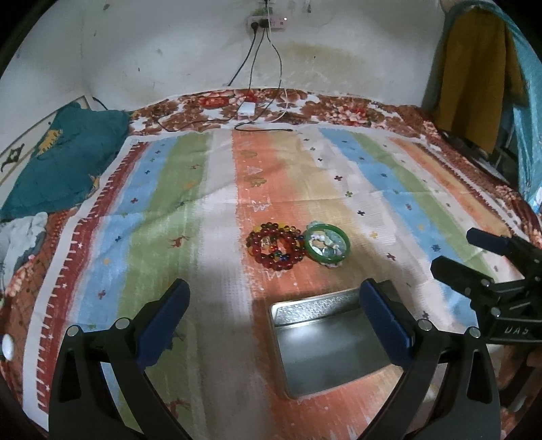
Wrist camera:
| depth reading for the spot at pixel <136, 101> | 74.8 cm |
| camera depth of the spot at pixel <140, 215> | 33.8 cm |
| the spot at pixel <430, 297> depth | 23.9 cm |
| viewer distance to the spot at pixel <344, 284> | 27.0 cm |
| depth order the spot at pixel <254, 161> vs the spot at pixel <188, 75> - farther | the spot at pixel <188, 75> |
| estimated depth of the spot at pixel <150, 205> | 36.3 cm |
